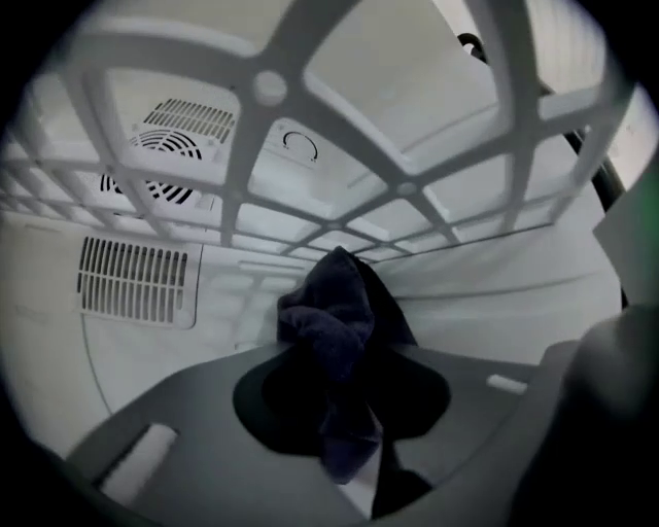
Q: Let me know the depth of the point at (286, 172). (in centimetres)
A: 12.6
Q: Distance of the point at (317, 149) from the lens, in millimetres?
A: 153
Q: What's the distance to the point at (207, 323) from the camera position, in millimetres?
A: 80
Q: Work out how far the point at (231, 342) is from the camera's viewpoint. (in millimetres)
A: 86
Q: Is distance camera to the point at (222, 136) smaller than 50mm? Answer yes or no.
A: No.
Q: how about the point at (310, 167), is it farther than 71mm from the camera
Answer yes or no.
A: Yes.
